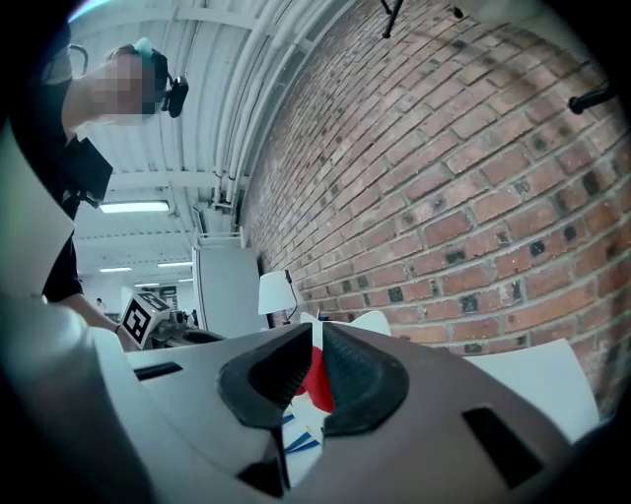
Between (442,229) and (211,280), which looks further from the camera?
(211,280)

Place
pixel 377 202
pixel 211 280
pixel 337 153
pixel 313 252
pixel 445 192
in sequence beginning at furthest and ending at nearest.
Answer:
pixel 211 280 > pixel 313 252 > pixel 337 153 > pixel 377 202 > pixel 445 192

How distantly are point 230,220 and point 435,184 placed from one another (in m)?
3.17

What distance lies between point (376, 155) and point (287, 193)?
0.63 meters

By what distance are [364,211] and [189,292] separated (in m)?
6.26

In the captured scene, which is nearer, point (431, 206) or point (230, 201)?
point (431, 206)

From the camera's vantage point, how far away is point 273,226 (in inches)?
44.37

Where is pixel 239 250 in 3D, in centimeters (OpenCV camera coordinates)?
(-73.0, -1.8, 131.3)

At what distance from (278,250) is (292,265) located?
24.0cm

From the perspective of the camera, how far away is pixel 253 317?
1181 millimetres

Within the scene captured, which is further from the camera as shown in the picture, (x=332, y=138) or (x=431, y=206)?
(x=332, y=138)

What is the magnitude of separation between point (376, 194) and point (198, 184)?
258.1 centimetres

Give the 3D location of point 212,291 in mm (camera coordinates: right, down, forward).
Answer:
(-850, 323, 1054)

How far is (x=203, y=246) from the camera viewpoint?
66.68 inches

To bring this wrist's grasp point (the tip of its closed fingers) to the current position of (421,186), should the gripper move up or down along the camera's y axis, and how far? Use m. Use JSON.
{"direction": "up", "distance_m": 0.216}

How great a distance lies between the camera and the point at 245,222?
2.12m

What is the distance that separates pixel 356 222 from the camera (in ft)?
1.59

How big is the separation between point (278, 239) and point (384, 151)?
86.5 centimetres

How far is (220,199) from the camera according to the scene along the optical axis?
2.04 m

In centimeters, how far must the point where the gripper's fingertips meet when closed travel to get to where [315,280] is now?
60.7

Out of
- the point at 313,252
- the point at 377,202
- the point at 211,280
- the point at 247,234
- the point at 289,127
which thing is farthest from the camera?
the point at 247,234

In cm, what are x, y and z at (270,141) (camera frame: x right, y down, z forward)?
(-42.9, -104.2, 117.1)

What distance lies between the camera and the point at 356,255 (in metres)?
0.49

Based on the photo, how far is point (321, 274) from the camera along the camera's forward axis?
2.165 ft

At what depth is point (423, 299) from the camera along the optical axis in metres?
0.32

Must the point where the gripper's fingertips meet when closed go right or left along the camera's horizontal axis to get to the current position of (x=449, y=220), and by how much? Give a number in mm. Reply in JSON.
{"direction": "right", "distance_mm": 303}

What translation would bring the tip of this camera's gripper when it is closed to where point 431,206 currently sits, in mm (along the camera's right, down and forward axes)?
(278, -163, 187)
